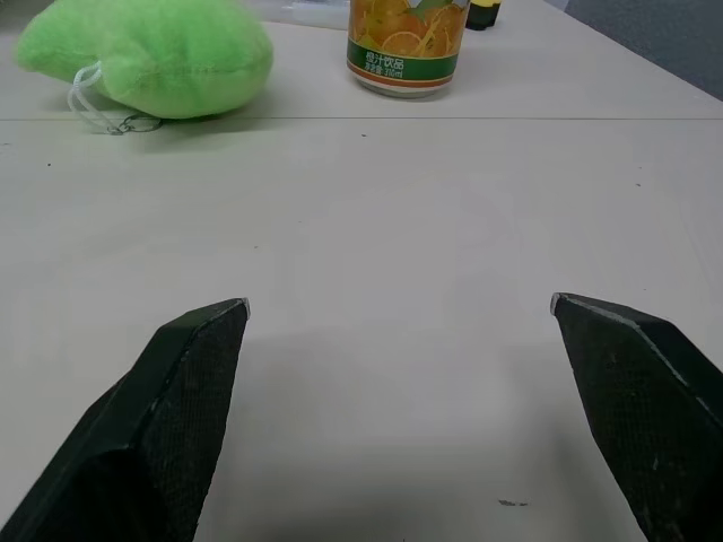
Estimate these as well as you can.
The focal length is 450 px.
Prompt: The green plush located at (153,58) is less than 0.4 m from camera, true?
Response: Yes.

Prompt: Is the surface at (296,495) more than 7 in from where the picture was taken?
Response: No.

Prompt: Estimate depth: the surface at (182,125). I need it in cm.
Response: 22.7 cm.

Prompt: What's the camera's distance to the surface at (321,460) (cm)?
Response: 10.6 cm.

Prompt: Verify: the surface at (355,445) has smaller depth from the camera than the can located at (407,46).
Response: Yes.

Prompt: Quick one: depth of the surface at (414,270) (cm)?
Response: 16.2 cm.

